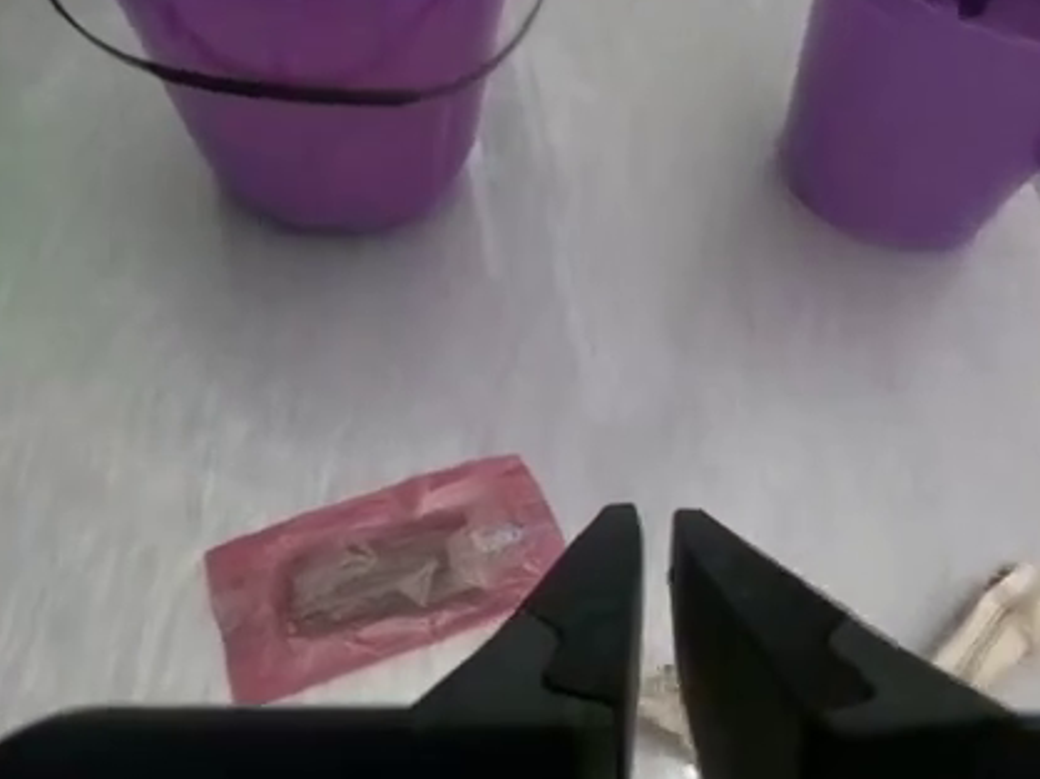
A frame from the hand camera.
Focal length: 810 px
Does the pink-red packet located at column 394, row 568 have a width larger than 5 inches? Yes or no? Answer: No.
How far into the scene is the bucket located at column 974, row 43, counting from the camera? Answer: Roughly 11.2 inches.
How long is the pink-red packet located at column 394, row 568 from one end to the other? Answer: Roughly 4.3 inches.
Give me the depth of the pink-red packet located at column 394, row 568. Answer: Roughly 10.3 inches.
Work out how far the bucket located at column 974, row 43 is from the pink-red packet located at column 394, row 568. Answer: Roughly 10.7 inches.
